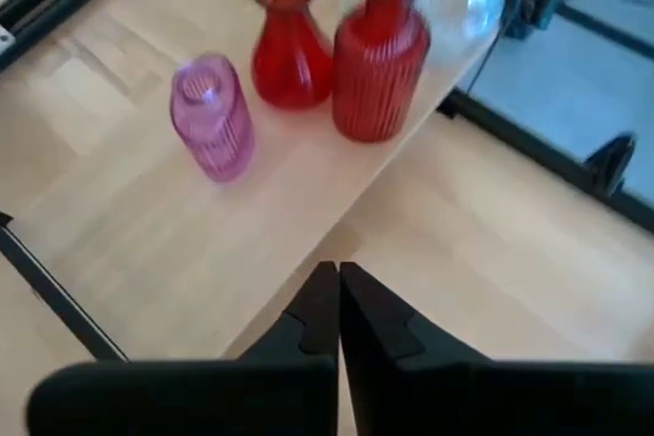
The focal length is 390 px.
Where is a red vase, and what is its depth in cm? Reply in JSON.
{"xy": [382, 36], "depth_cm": 21.5}
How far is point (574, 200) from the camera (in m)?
0.43
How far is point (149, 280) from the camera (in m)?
0.29
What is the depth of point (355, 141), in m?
0.31
